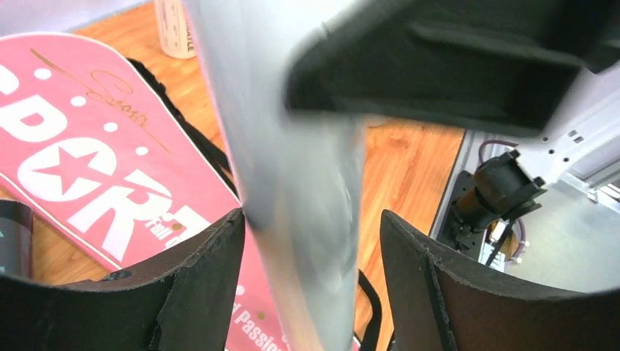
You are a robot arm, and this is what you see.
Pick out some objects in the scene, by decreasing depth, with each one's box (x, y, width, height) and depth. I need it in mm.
white cup: [154, 0, 43, 59]; 551 mm
pink fabric bag: [0, 33, 287, 318]; 433 mm

